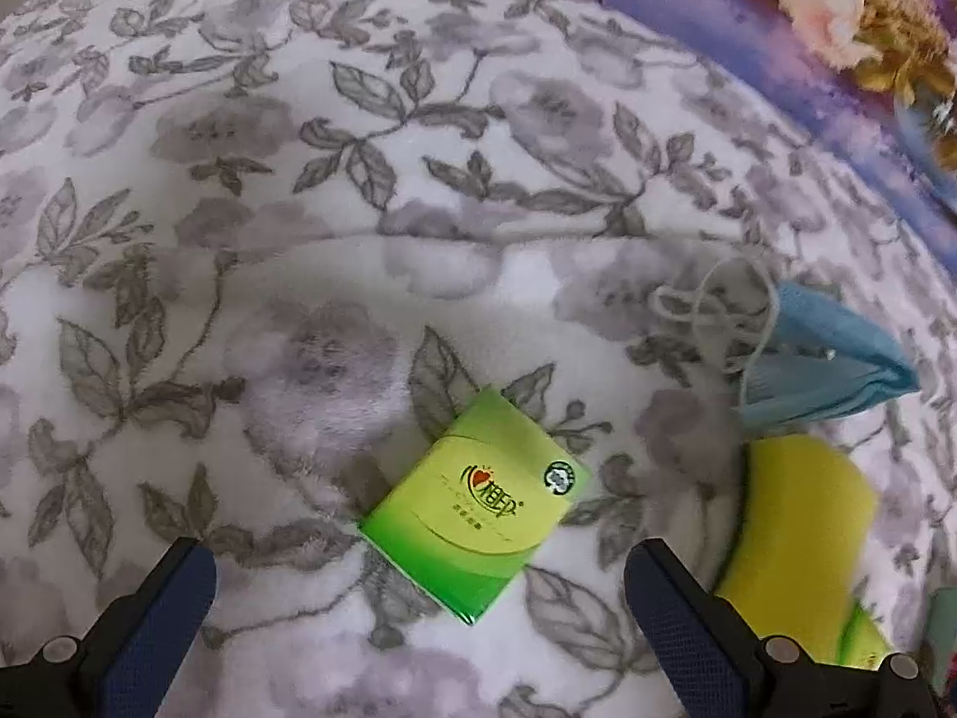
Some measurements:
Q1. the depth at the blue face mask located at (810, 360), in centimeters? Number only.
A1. 16.1

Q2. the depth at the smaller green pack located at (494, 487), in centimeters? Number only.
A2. 15.2

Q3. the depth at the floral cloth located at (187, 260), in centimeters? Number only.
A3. 17.9

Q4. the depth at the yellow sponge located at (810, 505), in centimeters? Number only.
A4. 14.5

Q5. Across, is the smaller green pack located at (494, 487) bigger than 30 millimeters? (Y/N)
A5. Y

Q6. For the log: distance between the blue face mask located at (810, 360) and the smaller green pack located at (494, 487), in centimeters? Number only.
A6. 14.5

